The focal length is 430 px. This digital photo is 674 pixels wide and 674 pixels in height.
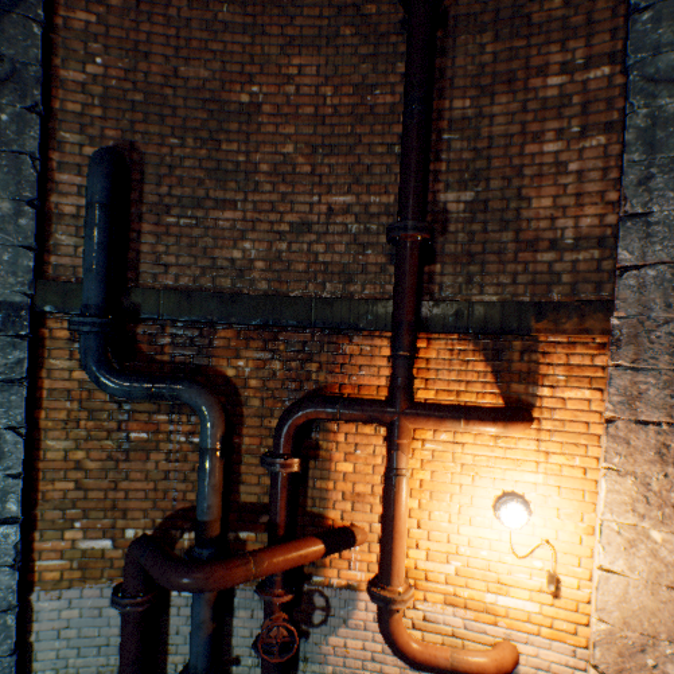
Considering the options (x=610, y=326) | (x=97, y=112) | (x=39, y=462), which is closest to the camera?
(x=610, y=326)

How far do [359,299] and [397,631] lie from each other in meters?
2.83

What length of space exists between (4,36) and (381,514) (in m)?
5.06

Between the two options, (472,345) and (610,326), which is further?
(472,345)

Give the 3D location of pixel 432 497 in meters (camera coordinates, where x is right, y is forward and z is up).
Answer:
(0.86, 3.79, -1.45)

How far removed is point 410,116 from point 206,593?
4388 millimetres

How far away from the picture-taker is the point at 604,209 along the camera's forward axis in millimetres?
3574

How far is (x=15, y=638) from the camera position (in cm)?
345

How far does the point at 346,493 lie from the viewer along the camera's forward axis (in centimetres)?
393

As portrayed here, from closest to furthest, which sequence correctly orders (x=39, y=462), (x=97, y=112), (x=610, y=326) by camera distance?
(x=610, y=326) < (x=39, y=462) < (x=97, y=112)

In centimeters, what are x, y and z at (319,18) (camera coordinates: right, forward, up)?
(-17, 427, 296)

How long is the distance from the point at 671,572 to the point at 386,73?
4675 mm

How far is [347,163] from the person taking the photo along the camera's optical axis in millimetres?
4150

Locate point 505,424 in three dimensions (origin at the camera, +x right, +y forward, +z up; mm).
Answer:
(1316, 3353, -699)

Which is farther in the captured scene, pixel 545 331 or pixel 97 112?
pixel 97 112

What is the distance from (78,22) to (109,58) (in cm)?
38

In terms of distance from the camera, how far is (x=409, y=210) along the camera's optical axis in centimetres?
360

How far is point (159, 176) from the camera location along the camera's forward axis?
13.5 feet

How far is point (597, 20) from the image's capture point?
12.2ft

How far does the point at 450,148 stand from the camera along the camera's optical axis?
4.00m

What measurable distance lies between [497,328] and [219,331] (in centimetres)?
249

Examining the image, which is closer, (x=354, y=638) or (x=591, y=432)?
(x=591, y=432)

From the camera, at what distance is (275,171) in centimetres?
418
